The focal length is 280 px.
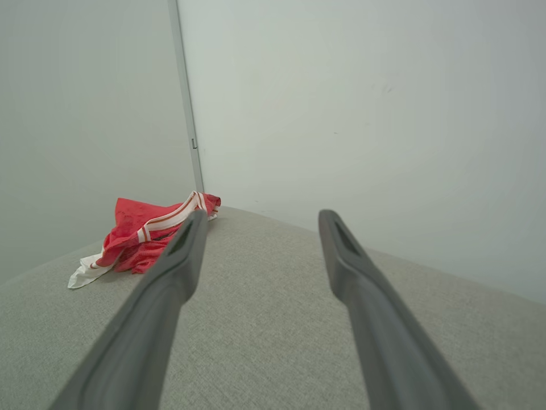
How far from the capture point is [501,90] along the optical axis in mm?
447

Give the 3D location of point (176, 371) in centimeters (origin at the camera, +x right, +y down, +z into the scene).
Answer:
(-9.2, 15.7, 25.5)

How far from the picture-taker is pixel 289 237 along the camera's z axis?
51.5 centimetres

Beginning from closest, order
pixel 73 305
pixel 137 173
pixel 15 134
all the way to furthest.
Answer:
pixel 73 305 → pixel 15 134 → pixel 137 173

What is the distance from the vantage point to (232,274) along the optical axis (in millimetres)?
393

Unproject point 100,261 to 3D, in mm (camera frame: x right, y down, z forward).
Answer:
(-237, 77, 366)

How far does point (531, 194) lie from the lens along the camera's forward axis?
1.504 ft

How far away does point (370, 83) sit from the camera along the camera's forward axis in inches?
22.48

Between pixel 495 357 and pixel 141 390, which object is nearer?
pixel 141 390

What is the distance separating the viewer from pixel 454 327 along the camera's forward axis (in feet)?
0.985

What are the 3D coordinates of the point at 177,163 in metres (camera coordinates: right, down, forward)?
(-0.335, -0.146, 0.948)

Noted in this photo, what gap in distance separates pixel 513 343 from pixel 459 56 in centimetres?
44.2

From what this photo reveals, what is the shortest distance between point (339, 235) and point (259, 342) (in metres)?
0.235

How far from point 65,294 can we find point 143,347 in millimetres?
414

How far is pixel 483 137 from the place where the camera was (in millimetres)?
479

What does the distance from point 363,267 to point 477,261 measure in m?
0.590

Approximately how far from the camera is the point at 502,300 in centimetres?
34.9

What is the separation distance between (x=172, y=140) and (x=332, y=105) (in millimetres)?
551

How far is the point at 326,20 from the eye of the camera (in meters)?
0.592

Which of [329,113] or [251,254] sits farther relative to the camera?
[329,113]

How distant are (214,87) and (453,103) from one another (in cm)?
65.6

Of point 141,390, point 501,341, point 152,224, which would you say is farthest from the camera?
point 152,224

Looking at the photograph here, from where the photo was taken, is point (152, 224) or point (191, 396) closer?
point (191, 396)
